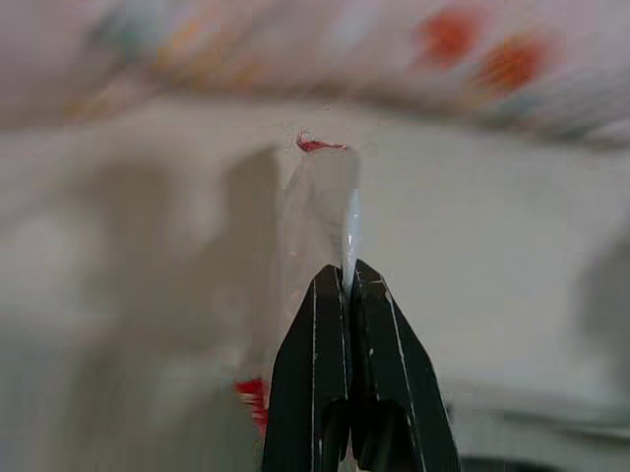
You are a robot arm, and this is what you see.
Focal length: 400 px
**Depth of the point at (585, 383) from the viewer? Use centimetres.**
28.4 cm

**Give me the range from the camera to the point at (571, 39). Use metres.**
0.218 m

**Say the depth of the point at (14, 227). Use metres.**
0.235 m

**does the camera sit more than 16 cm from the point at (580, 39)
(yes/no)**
yes

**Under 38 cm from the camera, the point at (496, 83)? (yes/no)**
yes

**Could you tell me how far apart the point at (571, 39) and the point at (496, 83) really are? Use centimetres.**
4.1 cm

